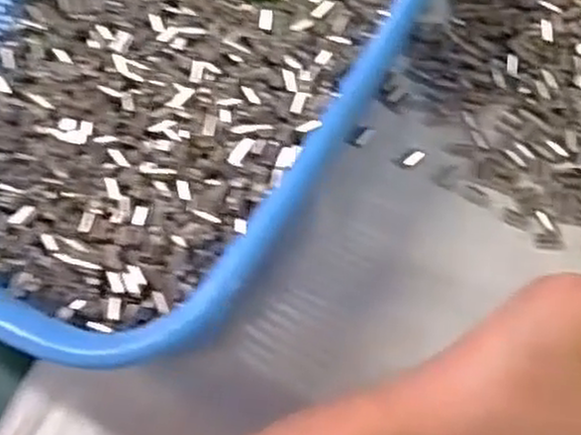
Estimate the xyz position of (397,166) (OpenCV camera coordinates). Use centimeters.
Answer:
(5.1, -2.5, 36.3)

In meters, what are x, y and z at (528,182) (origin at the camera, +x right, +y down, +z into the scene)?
(0.111, -0.016, 0.348)

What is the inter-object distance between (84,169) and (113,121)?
0.026 metres

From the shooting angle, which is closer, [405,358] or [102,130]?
[405,358]

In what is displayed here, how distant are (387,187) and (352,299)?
0.057 meters

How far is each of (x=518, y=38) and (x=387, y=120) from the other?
0.254 feet

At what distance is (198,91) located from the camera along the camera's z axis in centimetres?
36.6

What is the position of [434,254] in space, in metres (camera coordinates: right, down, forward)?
(0.064, 0.016, 0.338)

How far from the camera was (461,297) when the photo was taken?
1.076 feet

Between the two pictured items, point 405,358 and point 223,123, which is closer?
point 405,358

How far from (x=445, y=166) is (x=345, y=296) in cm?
7.9

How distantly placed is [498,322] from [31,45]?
0.859 ft

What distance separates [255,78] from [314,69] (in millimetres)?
27

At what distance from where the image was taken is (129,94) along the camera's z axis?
1.217 ft

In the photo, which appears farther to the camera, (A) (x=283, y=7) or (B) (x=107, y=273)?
(A) (x=283, y=7)

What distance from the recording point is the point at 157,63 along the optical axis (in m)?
0.377

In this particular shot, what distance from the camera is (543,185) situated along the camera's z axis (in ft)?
1.136

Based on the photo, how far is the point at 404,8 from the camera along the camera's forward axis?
32.1cm

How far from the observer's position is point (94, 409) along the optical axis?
1.099ft

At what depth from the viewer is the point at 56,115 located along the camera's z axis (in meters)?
0.366

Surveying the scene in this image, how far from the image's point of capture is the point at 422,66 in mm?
382
